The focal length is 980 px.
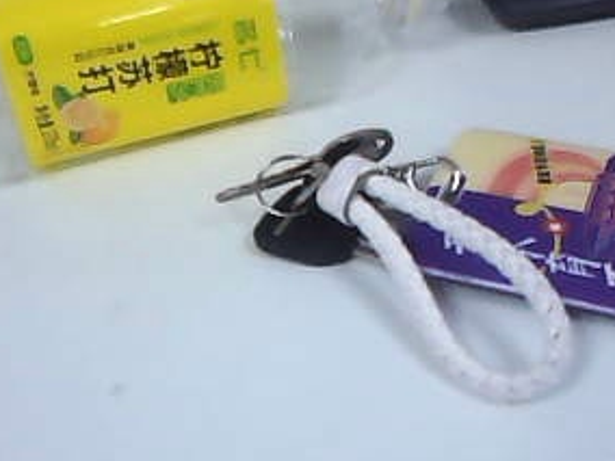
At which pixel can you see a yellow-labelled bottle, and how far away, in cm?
[118,40], 29.9 cm

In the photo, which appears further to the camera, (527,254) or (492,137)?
(492,137)

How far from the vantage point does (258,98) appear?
325 mm

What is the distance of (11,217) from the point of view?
0.307 m

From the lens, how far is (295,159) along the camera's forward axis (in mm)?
313

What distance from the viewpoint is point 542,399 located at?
0.223 metres

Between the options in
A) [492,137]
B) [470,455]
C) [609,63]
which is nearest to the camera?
[470,455]

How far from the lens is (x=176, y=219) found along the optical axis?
295mm

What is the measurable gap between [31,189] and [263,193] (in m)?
0.078

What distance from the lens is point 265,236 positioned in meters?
0.274

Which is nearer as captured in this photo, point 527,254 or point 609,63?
point 527,254

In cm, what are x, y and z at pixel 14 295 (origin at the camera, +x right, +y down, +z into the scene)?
(-8.0, 1.8, 27.6)

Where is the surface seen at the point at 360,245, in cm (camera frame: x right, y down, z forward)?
(1.4, 0.4, 26.7)

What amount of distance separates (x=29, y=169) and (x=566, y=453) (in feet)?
0.632

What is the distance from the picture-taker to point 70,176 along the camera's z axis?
32.0cm

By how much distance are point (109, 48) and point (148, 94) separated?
1.9cm

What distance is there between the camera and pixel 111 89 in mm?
306

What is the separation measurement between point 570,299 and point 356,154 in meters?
0.070
